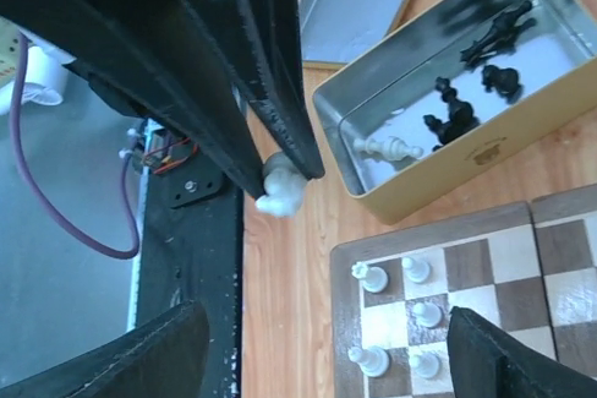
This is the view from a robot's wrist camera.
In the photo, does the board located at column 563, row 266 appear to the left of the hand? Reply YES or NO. NO
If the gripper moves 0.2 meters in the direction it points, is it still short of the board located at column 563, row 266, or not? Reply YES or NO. NO
